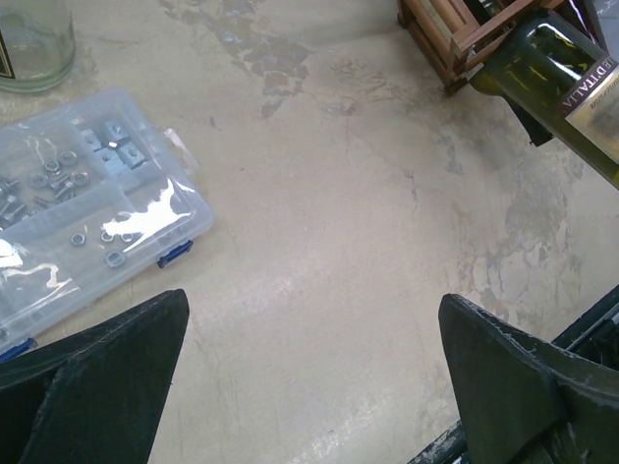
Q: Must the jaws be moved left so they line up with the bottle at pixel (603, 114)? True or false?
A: false
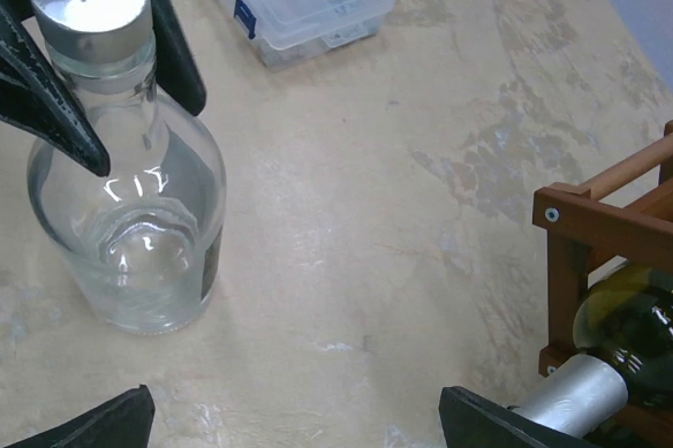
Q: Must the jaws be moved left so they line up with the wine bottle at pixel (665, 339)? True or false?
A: false
